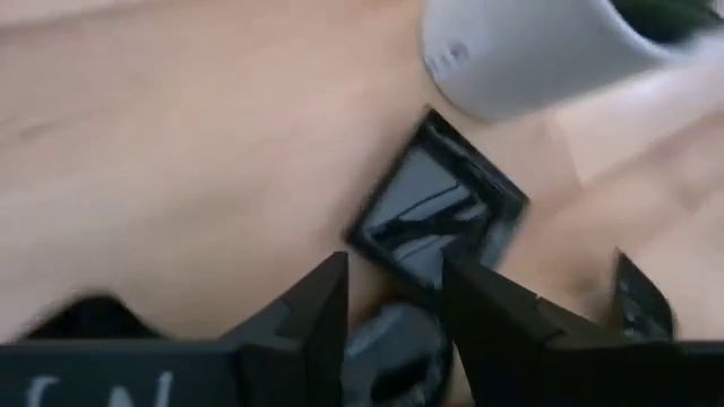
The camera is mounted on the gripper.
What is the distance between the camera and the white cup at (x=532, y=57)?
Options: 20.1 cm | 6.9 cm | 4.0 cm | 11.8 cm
11.8 cm
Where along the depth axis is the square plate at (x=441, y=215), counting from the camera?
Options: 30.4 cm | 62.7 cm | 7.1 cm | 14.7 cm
14.7 cm
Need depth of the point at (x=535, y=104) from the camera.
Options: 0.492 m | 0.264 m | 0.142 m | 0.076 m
0.142 m
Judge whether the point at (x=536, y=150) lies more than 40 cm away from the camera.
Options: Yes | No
No
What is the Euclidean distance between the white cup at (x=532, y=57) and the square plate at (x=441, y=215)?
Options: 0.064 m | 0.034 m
0.064 m
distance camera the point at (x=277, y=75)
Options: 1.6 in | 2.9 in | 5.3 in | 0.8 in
5.3 in
